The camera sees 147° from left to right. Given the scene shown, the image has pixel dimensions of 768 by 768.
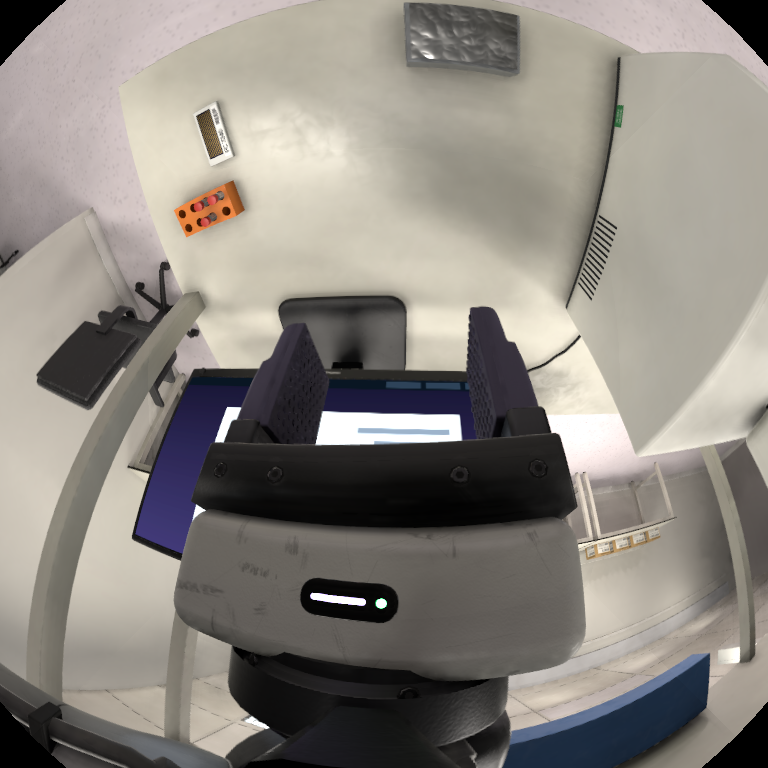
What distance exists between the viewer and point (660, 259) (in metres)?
0.203

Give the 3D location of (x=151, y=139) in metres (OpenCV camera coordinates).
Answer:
(-0.354, -0.372, 0.246)

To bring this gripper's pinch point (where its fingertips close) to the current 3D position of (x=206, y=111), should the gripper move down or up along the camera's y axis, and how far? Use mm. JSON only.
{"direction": "up", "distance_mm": 349}

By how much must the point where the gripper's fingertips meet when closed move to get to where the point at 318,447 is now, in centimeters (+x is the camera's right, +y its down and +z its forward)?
(-1.9, 3.1, -5.9)

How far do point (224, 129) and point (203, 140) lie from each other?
37mm

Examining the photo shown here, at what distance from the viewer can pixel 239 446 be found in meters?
0.075

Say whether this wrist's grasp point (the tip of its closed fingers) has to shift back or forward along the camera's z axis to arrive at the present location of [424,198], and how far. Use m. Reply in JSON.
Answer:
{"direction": "forward", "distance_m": 0.219}

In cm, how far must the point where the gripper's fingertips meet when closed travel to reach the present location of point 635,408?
32.7

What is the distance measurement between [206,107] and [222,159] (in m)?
0.088

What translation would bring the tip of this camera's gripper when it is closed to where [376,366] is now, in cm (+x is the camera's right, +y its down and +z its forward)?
(-1.8, -1.8, 45.5)

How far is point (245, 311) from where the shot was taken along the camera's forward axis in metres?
0.510

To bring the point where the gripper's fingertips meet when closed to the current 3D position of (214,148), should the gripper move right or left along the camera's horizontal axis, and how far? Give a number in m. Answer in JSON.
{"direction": "left", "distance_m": 0.237}

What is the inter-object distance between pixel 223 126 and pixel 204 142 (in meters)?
0.038

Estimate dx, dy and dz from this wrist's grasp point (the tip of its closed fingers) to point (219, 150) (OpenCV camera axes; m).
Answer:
(-0.229, -0.305, 0.150)

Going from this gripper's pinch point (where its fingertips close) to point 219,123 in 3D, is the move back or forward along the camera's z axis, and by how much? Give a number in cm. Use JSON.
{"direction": "forward", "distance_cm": 11.9}

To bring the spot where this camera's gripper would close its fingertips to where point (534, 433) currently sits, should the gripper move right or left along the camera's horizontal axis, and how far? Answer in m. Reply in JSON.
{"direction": "right", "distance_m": 0.035}

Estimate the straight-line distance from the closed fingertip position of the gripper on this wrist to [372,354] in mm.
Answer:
434

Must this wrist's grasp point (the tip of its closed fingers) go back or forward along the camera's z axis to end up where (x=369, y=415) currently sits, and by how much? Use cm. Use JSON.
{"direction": "forward", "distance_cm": 26.9}

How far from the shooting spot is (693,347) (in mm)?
173

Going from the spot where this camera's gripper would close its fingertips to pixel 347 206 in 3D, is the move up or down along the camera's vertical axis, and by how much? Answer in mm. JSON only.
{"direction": "up", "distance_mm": 230}
